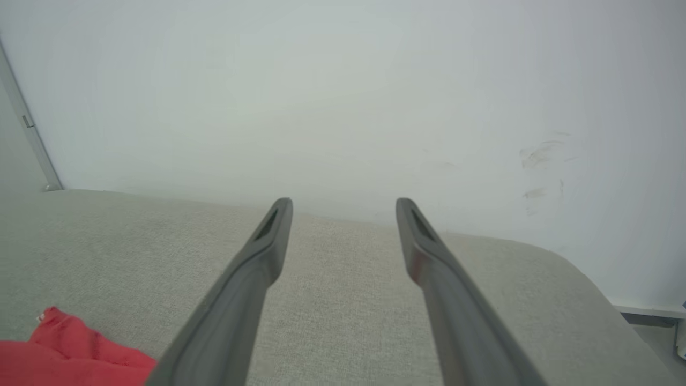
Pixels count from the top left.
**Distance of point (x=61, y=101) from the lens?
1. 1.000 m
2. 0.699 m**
2. 0.699 m

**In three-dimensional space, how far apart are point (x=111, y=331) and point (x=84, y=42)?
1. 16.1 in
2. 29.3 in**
2. 29.3 in

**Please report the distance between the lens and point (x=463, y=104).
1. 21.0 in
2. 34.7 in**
1. 21.0 in

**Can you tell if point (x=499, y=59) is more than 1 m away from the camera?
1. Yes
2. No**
2. No

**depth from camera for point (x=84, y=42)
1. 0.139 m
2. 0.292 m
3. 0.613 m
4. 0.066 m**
3. 0.613 m

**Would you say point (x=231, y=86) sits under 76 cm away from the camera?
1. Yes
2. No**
1. Yes

